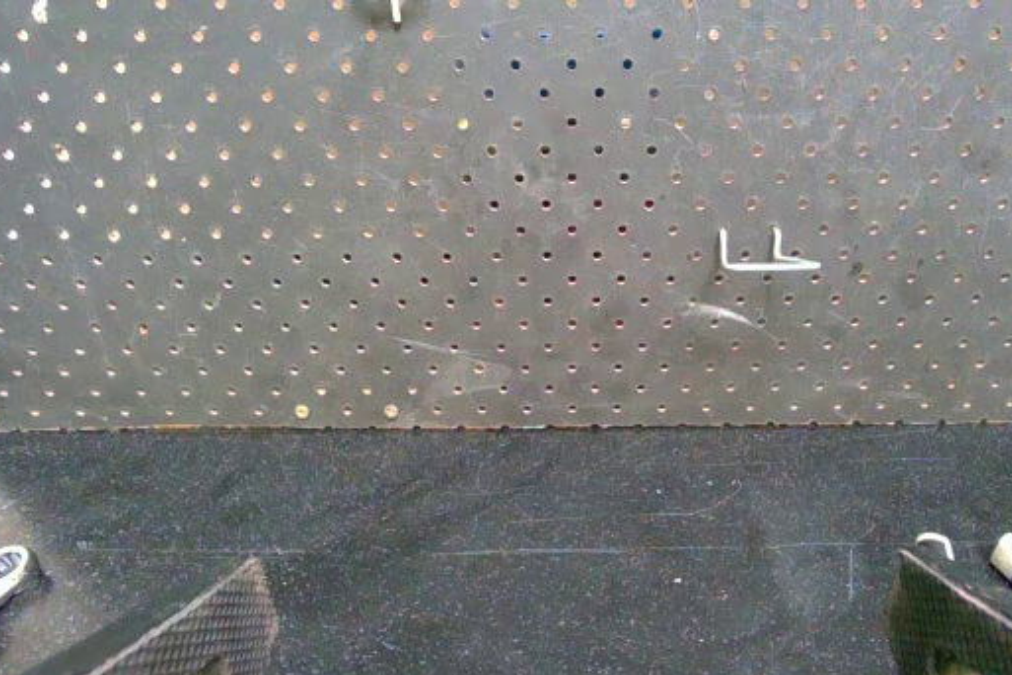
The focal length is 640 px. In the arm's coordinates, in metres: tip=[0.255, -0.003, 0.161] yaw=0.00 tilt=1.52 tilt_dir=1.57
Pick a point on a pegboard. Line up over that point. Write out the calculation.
Pegboard: at (320, 216)
Going straight down, the gripper lands: below the picture
Error right in the picture ≈ -0.137 m
Error up in the picture ≈ 0.240 m
Picture right, in the arm's axes = (cos(yaw), sin(yaw)) = (cos(0.00), sin(0.00)) = (1.000, 0.000)
Picture up, in the arm's axes = (-sin(yaw), cos(yaw)) = (0.000, 1.000)
Move = error right × picture right + error up × picture up = -0.137 × (1.000, 0.000) + 0.240 × (0.000, 1.000) = (-0.137, 0.240) m
Goal = tip + move = (0.255, -0.003) + (-0.137, 0.240) = (0.118, 0.237) m
Distance to move = √((-0.137)² + 0.240²) = 0.276 m
Lined up to begin with (within 0.02 m)? 0.276 ≥ 0.02, so no
